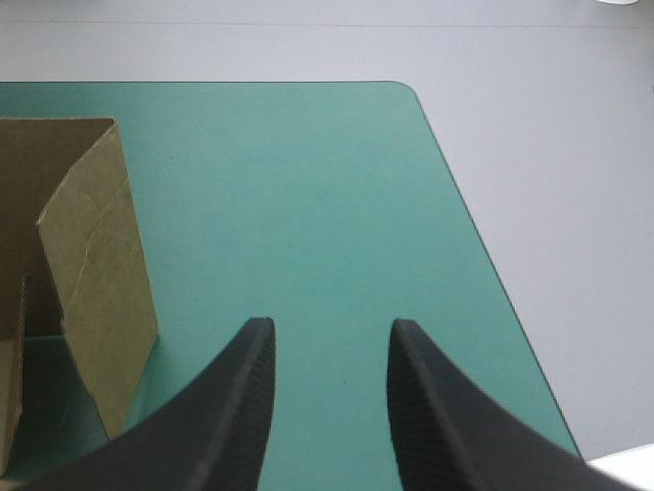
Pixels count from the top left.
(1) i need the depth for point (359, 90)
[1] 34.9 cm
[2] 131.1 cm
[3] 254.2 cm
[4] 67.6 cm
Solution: 4
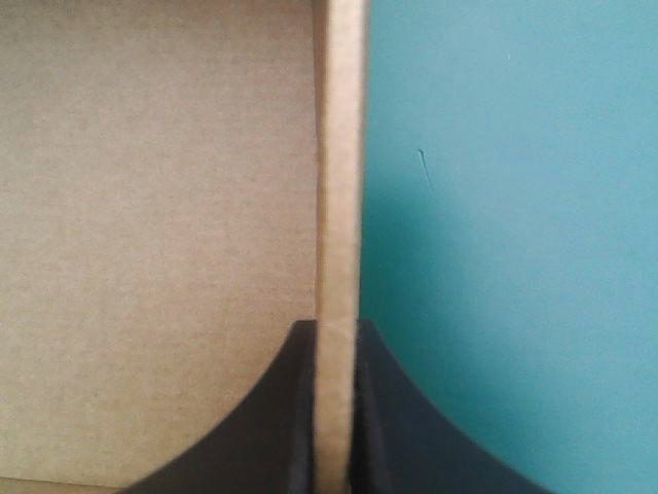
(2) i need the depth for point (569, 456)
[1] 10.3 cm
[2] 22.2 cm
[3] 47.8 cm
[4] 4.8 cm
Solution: 2
